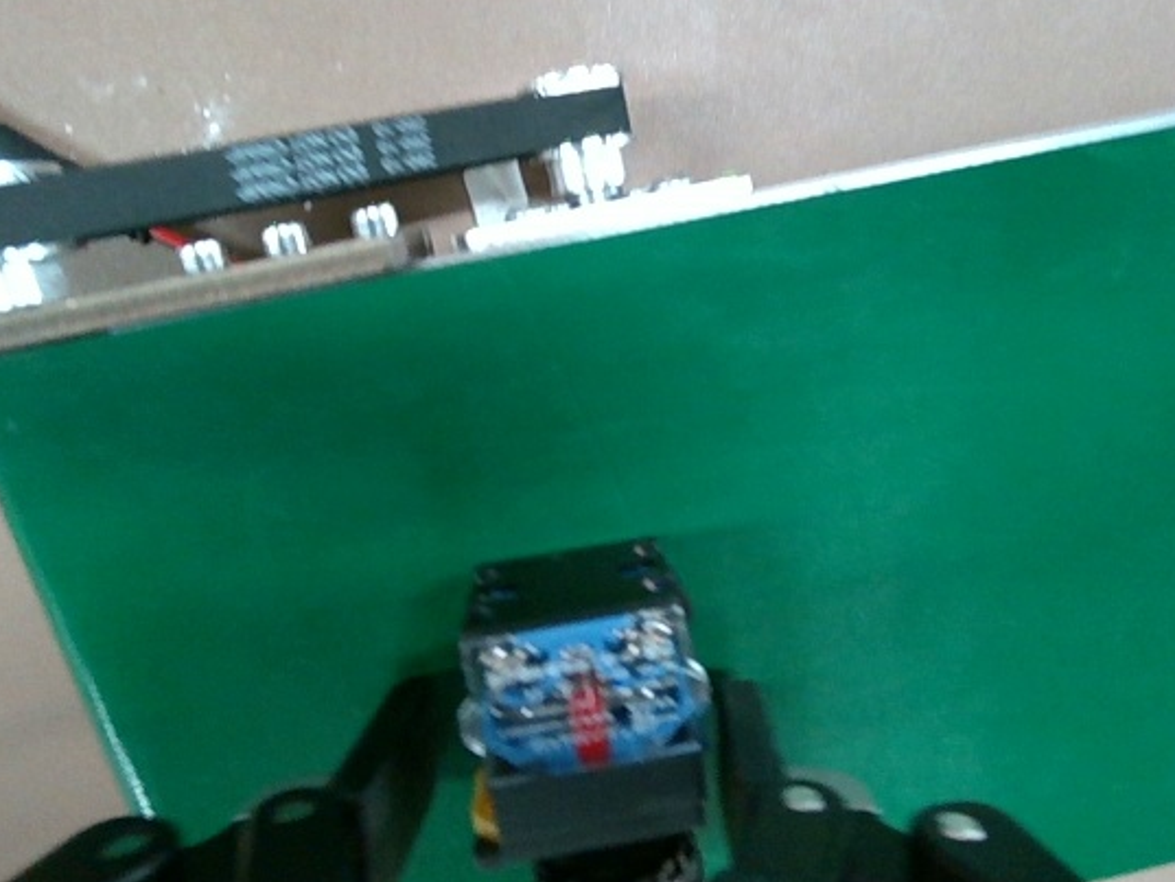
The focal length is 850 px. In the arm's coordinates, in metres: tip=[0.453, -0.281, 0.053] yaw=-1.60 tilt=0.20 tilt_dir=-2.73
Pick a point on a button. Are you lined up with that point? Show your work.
Button: pixel (591, 738)
Going straight down, the gripper lands at: (575, 726)
Offset right in the image: about 0.002 m
Offset up in the image: about 0.023 m
Image right, in the arm's axes = (cos(yaw), sin(yaw)) = (cos(-1.60), sin(-1.60)) = (-0.029, -1.000)
Image up, in the arm's axes = (-sin(yaw), cos(yaw)) = (1.000, -0.029)
Move = offset right * image right + offset up * image up = 0.002 * (-0.029, -1.000) + 0.023 * (1.000, -0.029) = (0.023, -0.003) m
New position = tip + move = (0.453, -0.281) + (0.023, -0.003) = (0.476, -0.284) m
Length of the move = sqrt(0.023^2 + (-0.003)^2) = 0.023 m
Lined up (within 0.02 m)? 0.023 >= 0.02, so no
